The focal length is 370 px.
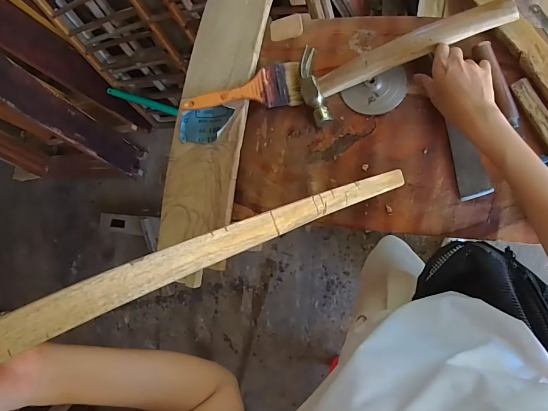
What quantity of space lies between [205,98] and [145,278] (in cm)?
37.8

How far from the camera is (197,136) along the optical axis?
1.879 feet

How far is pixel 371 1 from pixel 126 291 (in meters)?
1.613

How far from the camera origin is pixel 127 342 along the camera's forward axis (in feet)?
6.144

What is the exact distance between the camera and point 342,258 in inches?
55.46

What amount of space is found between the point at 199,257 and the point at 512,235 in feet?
1.277

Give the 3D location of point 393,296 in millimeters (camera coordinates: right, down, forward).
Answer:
(167, 129, 496)

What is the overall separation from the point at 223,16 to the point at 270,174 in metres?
0.296

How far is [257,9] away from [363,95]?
0.231 metres

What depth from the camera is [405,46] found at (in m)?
0.430

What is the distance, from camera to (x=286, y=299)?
58.30 inches

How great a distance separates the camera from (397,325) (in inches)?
13.98

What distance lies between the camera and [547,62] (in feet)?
1.213

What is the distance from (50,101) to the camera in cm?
130.8

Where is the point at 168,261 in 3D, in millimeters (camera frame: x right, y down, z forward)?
(-67, 33, 225)

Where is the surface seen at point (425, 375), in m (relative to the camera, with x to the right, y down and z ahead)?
(0.119, 0.139, 0.261)

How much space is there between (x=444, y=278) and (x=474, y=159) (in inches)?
6.38

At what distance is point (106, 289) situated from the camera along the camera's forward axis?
0.195m
